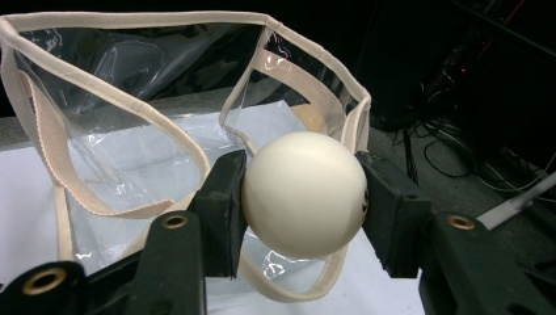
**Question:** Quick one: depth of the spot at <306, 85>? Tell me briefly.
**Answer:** 32.1cm.

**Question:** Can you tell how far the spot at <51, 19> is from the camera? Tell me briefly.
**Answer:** 18.7cm.

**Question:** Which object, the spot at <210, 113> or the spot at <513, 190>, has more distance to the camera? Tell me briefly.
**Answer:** The spot at <513, 190>, by depth.

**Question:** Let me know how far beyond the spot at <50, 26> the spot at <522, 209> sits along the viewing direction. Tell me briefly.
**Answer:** The spot at <522, 209> is farther by 113.6cm.

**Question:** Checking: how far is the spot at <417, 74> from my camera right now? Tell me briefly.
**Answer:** It's about 138.7cm away.

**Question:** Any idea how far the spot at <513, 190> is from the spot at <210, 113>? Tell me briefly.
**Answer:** approx 165.2cm

